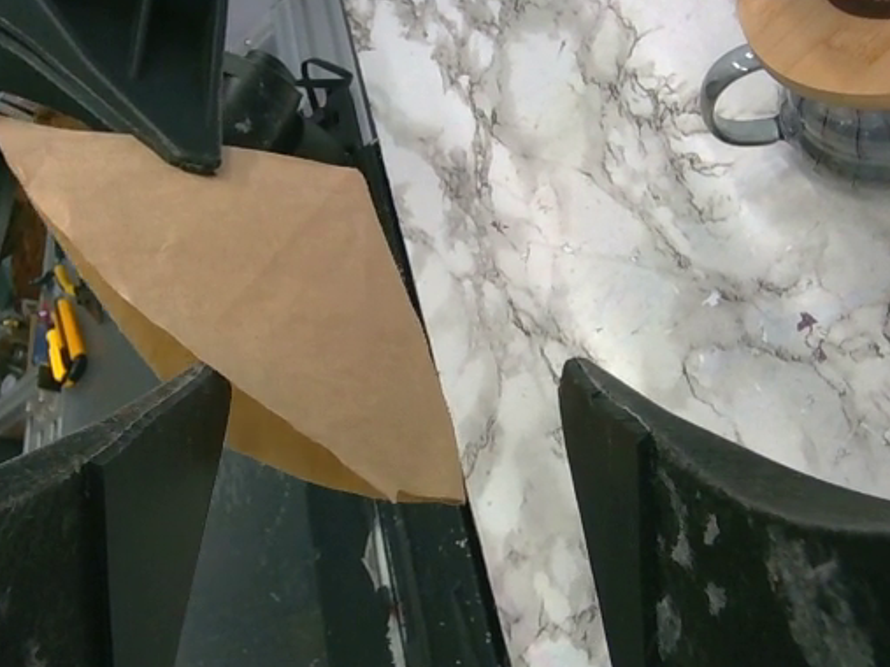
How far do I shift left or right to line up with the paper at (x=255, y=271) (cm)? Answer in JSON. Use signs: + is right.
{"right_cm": -3.1}

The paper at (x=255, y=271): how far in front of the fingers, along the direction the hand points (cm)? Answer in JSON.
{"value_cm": 2.2}

